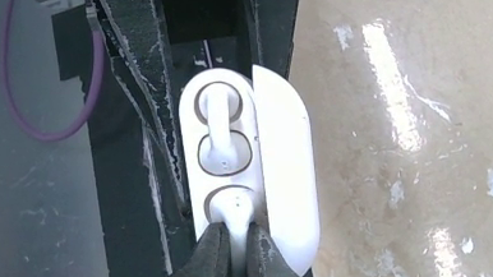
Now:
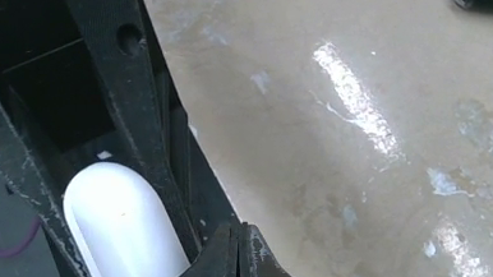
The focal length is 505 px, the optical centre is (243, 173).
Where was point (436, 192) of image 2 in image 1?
[490, 192]
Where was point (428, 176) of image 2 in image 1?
[486, 176]
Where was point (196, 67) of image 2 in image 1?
hidden
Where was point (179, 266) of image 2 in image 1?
moved
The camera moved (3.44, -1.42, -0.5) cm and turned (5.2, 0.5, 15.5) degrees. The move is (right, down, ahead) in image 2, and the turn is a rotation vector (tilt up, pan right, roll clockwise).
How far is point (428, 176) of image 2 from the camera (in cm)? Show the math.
Match in image 1: (486, 176)
Lens distortion: small
With the camera's turn undone = (486, 176) rotated by (-5.2, -0.5, -15.5) degrees = (479, 157)
Parallax in x = 479 − 428 = 51 px
Pixels from centre = 479 − 243 = 236 px
Depth = (focal length × move right − pixels from centre × move ahead) / parallax = (505 × 3.44 − 236 × (-0.5)) / 51 = (1737.2 − (-118)) / 51 = 1855.2 / 51 = 36.4 cm
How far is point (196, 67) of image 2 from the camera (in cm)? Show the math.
Match in image 1: hidden, so can't triangulate
Estimated depth ≈ 42.6 cm
